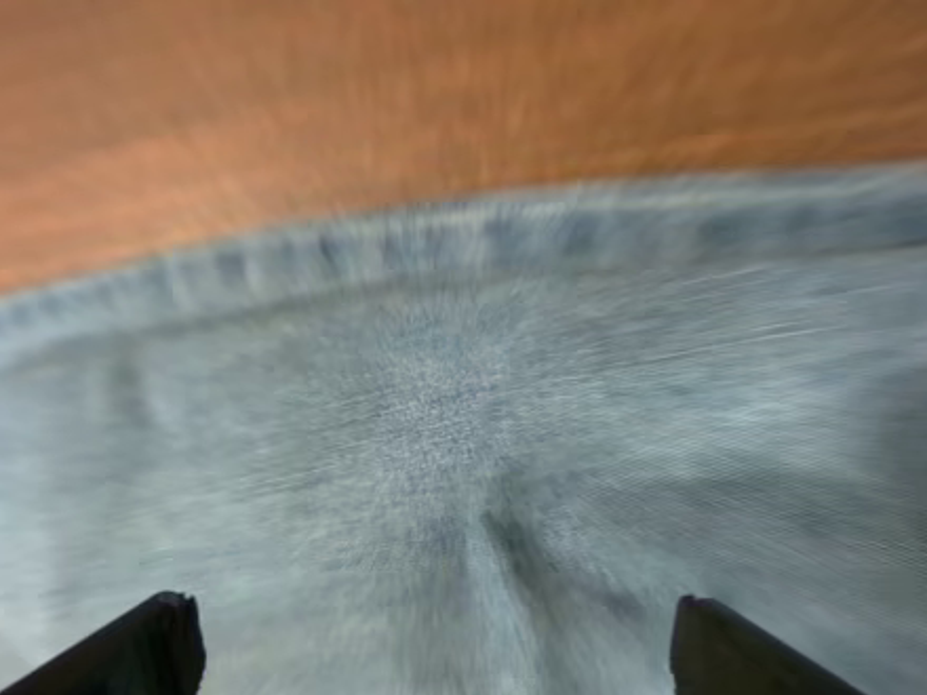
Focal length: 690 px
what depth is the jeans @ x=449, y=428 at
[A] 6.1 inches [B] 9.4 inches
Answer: [A]
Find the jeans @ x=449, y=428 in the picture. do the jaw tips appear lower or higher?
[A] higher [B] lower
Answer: [B]
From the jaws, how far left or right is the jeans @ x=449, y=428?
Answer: 0.1 inches to the right
